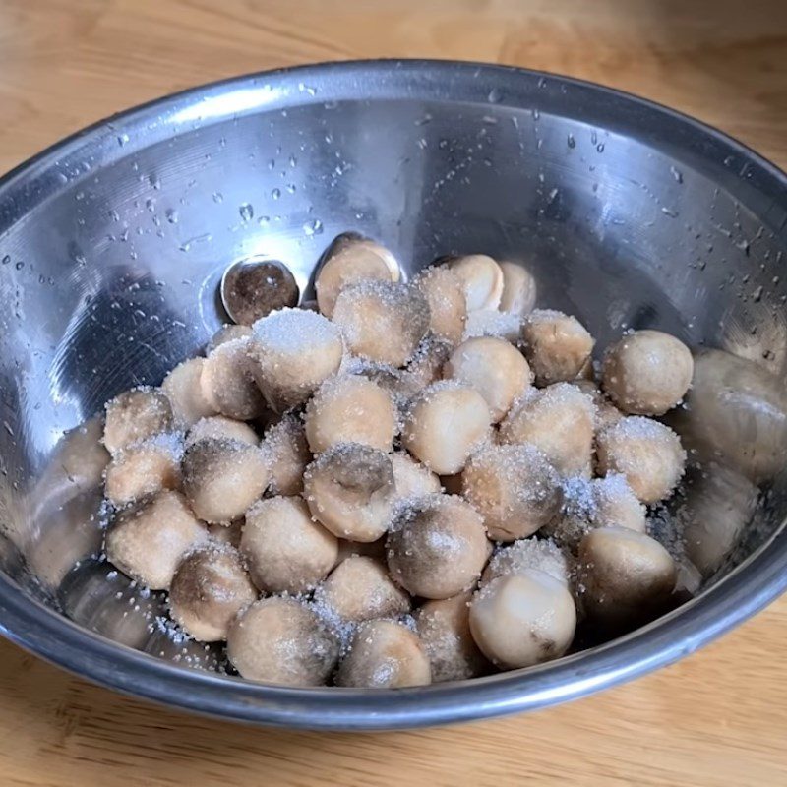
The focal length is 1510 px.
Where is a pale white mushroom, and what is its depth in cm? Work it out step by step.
Position in the image: (281, 643)
Opposite edges: (229, 630), (336, 658)
Size in the image = √((336 − 229)² + (658 − 630)²) = 111 px
Actual size ≈ 3.0 cm
Depth = focal length × actual size ÷ size in the image = 1510 × 3.0 ÷ 111 = 40.8 cm
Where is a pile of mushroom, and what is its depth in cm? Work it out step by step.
Position in the image: (399, 476)
Opposite edges: (112, 504), (683, 449)
Size in the image = √((683 − 112)² + (504 − 449)²) = 574 px
Actual size ≈ 16.8 cm
Depth = focal length × actual size ÷ size in the image = 1510 × 16.8 ÷ 574 = 44.2 cm
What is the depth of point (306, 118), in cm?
51.9
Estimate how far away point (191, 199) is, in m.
0.52
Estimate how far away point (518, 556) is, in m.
0.42
